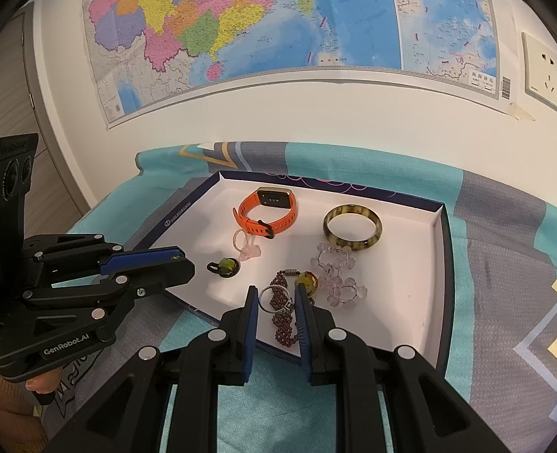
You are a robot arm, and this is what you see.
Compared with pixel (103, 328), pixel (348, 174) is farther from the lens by 22.2 cm.
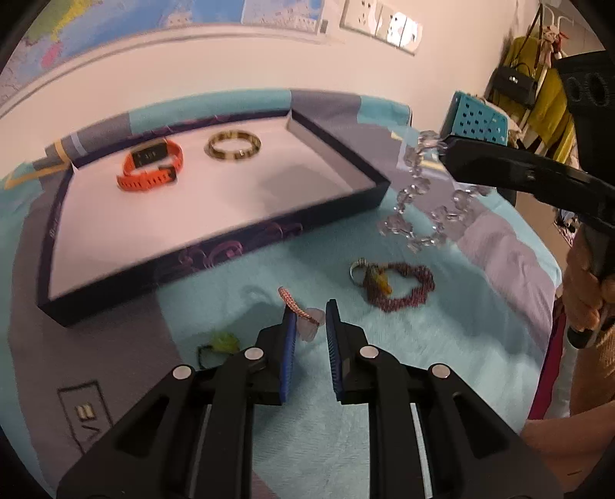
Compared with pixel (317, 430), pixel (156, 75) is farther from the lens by 10.4 cm.
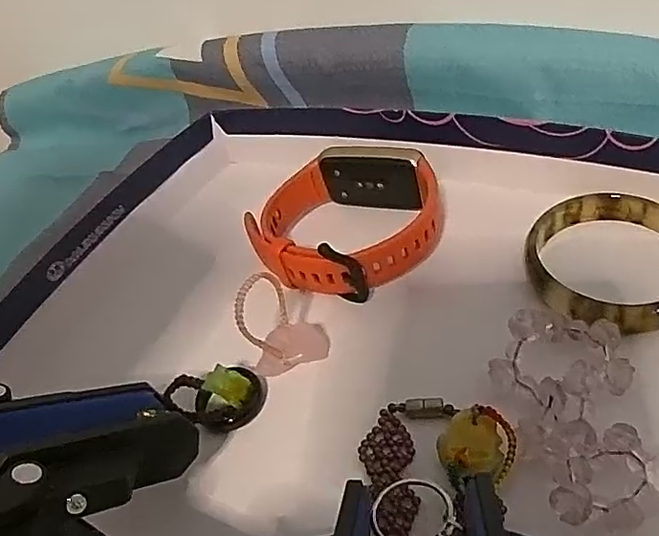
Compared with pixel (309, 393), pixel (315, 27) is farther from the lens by 14.5 cm.
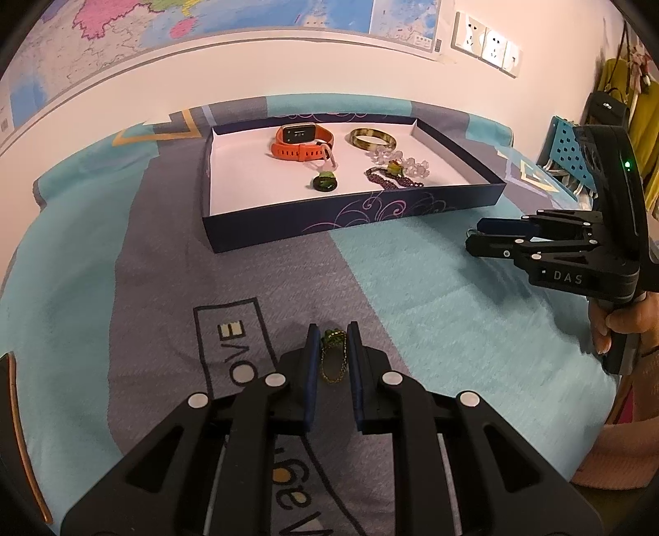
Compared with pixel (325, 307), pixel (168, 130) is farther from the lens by 11.9 cm.
